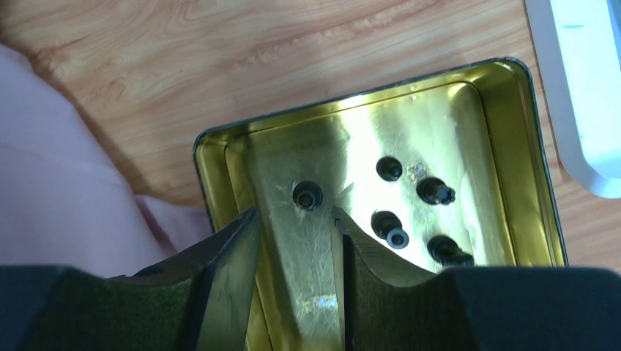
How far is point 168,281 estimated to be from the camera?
0.061 meters

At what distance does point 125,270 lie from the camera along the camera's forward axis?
17.2 centimetres

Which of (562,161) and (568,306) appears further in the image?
(562,161)

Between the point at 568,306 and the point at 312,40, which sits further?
the point at 312,40

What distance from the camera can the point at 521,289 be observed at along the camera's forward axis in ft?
0.105

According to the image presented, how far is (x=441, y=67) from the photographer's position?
20.1 cm

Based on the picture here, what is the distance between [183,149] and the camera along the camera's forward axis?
0.217 m

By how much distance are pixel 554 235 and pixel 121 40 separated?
0.933ft

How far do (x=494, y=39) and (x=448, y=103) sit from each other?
5.0cm

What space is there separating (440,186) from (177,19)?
201 millimetres

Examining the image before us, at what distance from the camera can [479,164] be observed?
7.82 inches

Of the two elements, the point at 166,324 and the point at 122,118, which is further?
the point at 122,118

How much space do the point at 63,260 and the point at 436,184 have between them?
220mm

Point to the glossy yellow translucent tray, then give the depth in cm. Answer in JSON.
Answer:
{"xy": [439, 124], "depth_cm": 19.9}

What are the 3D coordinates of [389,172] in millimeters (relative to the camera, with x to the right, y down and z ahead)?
(51, 0, 195)

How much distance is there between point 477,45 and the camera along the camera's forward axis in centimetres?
19.8

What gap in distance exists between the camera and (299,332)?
0.213 m

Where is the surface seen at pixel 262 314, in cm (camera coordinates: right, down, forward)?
(-3.0, 9.4, 20.9)
